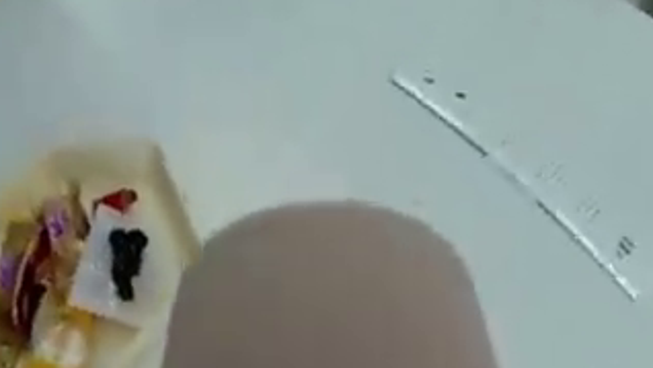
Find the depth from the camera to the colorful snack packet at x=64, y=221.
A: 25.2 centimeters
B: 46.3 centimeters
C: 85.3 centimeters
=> A
